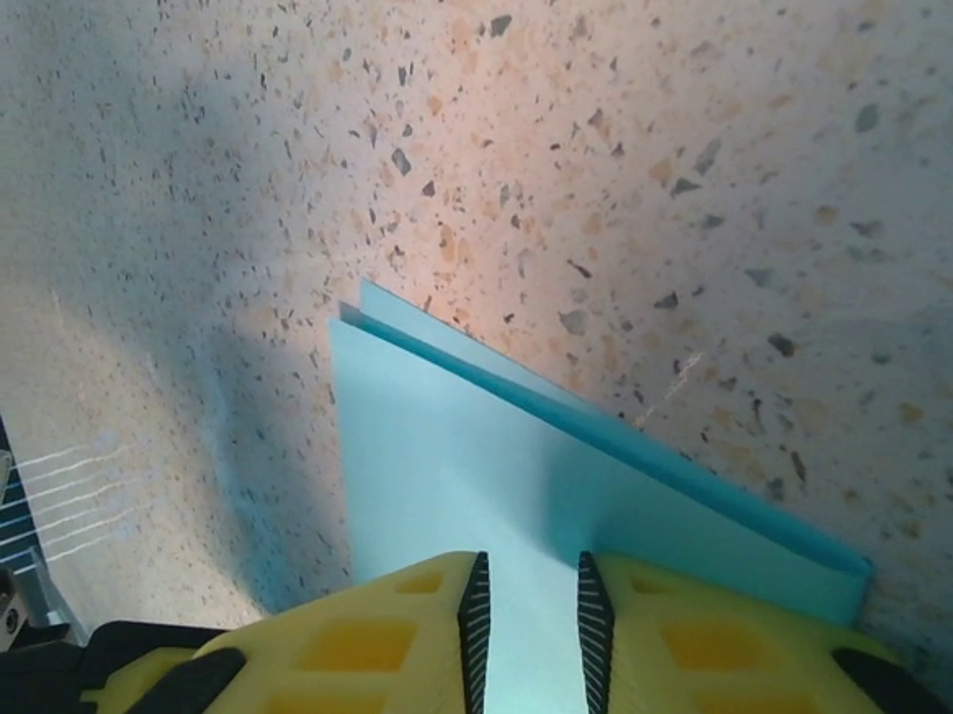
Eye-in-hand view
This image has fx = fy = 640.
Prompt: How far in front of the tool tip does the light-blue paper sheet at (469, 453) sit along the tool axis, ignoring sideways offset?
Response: 2.0 centimetres forward.

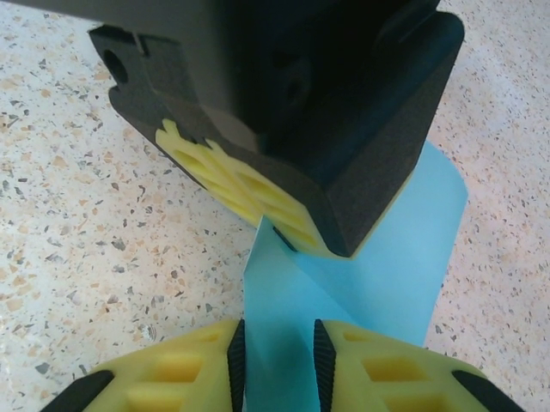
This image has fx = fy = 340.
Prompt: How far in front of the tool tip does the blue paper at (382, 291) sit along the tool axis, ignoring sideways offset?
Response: 4.4 centimetres forward.

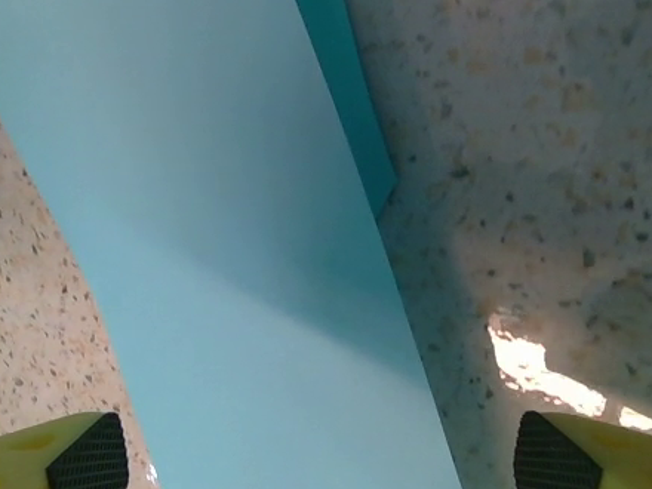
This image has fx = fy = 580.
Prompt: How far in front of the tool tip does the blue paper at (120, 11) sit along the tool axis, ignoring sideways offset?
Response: 6.6 centimetres forward.

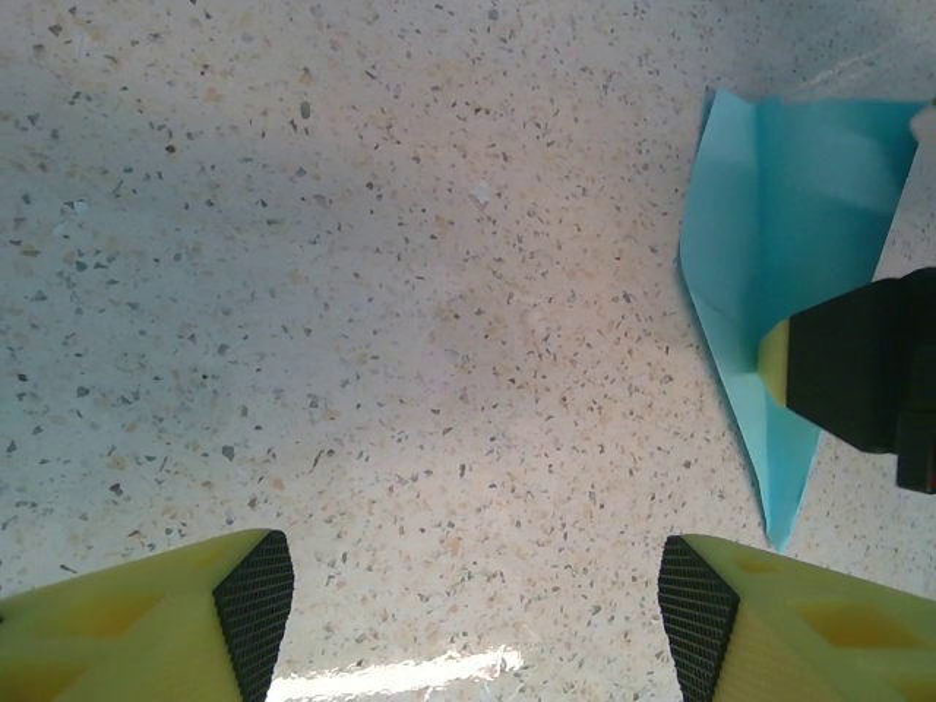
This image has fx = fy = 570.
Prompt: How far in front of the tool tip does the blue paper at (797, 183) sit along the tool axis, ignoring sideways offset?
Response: 19.2 centimetres forward.

